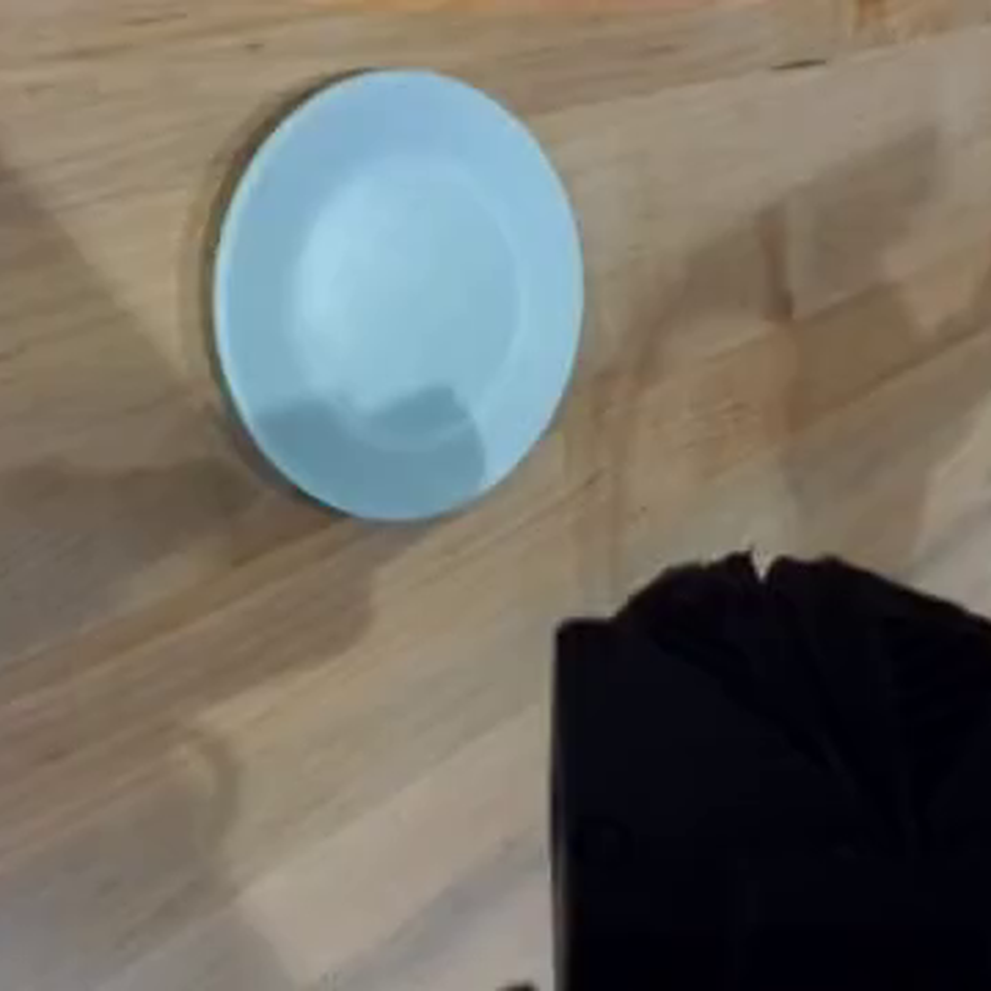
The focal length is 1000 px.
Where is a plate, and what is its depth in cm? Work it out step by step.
Position in the image: (403, 249)
Edge pixels: (397, 72), (397, 518)
Size in the image = 518 − 72 = 446 px
Physical size ≈ 11.3 cm
Distance = focal length × physical size ÷ size in the image = 1000 × 11.3 ÷ 446 = 25.3 cm
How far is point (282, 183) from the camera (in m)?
0.233
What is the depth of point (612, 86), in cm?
30.0
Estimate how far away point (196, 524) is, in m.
0.244
